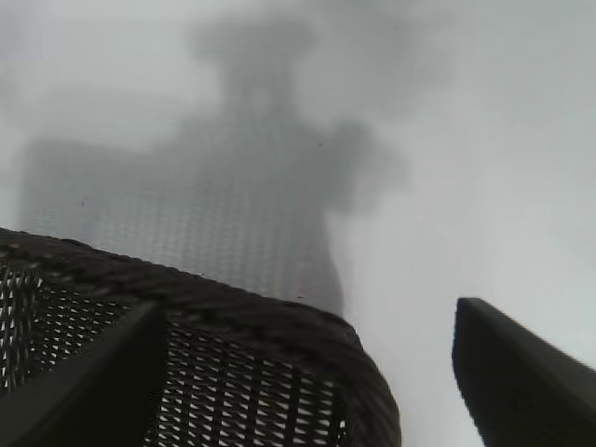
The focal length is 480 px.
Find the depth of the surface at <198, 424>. 35.2 cm
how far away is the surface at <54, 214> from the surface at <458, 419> 35.9 cm
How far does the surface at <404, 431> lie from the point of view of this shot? 31.6 cm
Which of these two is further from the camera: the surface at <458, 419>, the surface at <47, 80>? the surface at <47, 80>
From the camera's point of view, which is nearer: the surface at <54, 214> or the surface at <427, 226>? the surface at <427, 226>
